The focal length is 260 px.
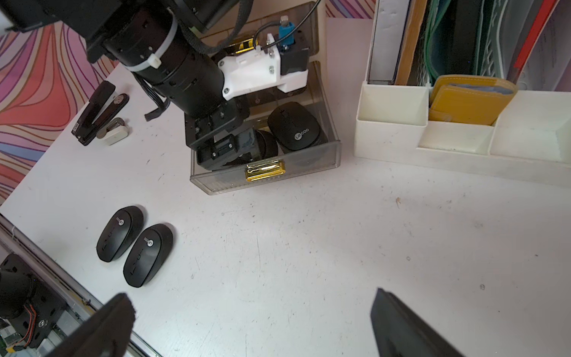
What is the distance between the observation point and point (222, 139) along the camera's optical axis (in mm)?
287

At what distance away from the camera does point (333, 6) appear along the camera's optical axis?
608 millimetres

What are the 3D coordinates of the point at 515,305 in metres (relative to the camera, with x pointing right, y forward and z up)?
(0.260, 0.337, -0.134)

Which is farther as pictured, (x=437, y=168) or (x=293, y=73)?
(x=437, y=168)

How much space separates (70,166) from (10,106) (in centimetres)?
20.5

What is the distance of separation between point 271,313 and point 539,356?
0.290 m

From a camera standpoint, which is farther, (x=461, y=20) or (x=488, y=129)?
(x=488, y=129)

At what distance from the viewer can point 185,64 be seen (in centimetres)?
22.6

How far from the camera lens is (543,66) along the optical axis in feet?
1.154

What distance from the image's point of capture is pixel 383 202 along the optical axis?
40.9 cm

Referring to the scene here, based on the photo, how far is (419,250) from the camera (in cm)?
37.5

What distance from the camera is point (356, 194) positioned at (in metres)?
0.421

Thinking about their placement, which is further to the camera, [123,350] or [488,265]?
[488,265]

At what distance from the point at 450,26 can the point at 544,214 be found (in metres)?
0.256

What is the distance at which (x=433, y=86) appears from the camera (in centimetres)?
35.9

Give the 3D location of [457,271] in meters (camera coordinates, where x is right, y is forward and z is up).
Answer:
(0.213, 0.359, -0.108)

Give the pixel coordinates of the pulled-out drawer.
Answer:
(310,166)

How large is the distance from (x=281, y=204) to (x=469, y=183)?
0.275 metres
